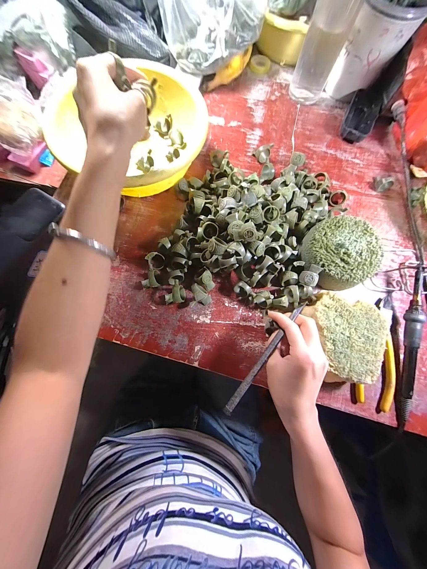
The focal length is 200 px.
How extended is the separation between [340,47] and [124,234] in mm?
476

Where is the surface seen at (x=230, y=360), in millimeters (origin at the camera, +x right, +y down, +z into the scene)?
(24, 108, 286)

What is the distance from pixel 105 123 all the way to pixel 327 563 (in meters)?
0.524

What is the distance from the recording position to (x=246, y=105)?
40.8 cm

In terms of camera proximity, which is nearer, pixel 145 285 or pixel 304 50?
pixel 145 285

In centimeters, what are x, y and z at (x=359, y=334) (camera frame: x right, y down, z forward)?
(18.7, 6.4, 25.9)

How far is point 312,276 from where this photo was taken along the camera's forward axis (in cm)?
28.8

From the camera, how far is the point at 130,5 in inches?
13.81

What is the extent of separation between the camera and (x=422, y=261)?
0.327 m

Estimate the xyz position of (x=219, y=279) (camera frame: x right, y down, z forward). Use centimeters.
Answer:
(1.0, -0.8, 31.6)

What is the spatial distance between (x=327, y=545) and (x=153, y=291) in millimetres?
389

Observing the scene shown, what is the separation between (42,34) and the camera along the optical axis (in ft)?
1.078

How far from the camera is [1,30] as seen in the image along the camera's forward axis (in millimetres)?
341

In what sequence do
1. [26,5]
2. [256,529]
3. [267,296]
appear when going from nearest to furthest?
[256,529]
[267,296]
[26,5]

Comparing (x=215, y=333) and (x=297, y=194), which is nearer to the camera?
(x=215, y=333)

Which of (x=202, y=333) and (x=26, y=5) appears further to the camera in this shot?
(x=26, y=5)

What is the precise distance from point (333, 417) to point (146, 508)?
0.685m

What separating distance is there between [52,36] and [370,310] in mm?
650

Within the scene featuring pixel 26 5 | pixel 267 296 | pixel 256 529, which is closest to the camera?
pixel 256 529

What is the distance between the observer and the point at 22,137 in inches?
13.41

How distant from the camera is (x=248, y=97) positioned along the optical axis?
16.28 inches

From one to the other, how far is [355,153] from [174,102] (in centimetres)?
34.6

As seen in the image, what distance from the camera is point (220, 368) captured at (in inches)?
11.17
